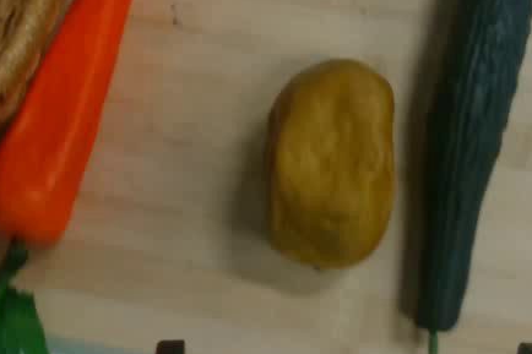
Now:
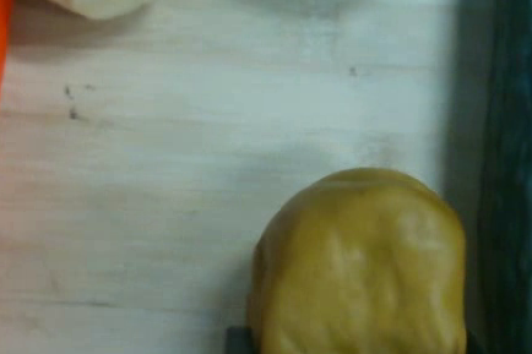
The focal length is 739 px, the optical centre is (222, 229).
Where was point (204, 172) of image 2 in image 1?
[254, 67]
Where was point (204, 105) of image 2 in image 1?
[260, 24]
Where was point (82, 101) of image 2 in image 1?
[182, 13]
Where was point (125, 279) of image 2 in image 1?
[195, 130]
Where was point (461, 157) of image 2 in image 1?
[428, 75]
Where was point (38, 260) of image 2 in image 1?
[142, 111]
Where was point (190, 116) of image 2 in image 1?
[250, 30]
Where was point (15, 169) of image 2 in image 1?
[134, 53]
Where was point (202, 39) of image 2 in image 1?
out of view
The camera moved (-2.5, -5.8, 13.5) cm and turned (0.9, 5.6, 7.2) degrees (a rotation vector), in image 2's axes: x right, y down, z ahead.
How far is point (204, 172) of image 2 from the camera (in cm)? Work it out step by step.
Match in image 1: (254, 67)
Lens distortion: small
Without the rotation = (254, 67) rotated by (-0.9, -5.6, -7.2) degrees = (162, 81)
Shift in y = 81 - 172 = -91 px
Pixels from centre = 81 - 229 = -148 px
Depth = (focal length · move down - pixels from centre · move ahead) / shift = (739 · (-5.8) - (-148) · 13.5) / (-91) = (-4286.2 - (-1998)) / (-91) = -2288.2 / (-91) = 25.1 cm
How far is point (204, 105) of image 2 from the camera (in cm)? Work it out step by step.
Match in image 1: (260, 24)
Lens distortion: small
Without the rotation = (260, 24) rotated by (-0.9, -5.6, -7.2) degrees = (163, 38)
Shift in y = 38 - 105 = -67 px
Pixels from centre = 38 - 229 = -191 px
Depth = (focal length · move down - pixels from centre · move ahead) / shift = (739 · (-5.8) - (-191) · 13.5) / (-67) = (-4286.2 - (-2578.5)) / (-67) = -1707.7 / (-67) = 25.5 cm
